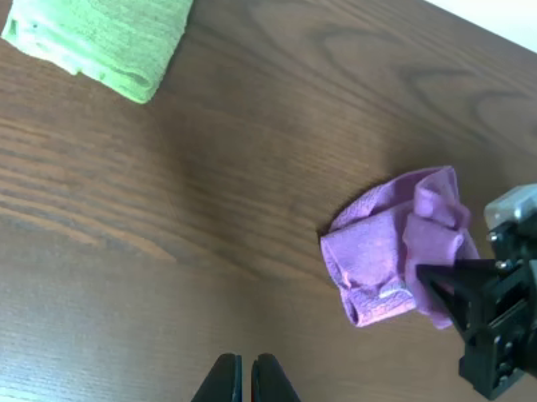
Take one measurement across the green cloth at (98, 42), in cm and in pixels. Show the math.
Actual span ≈ 13.2 cm
Endpoints: (8, 42), (178, 42)
Span in pixels = 178 - 8 = 170 px
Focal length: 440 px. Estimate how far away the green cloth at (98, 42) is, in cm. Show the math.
Depth = focal length · actual span / span in pixels = 440 · 13.2 / 170 = 34.2 cm
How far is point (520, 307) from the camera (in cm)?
27.2
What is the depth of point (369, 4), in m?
0.468
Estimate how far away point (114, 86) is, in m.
0.357
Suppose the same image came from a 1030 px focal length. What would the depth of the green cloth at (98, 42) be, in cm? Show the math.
Depth = focal length · actual span / span in pixels = 1030 · 13.2 / 170 = 80.0 cm
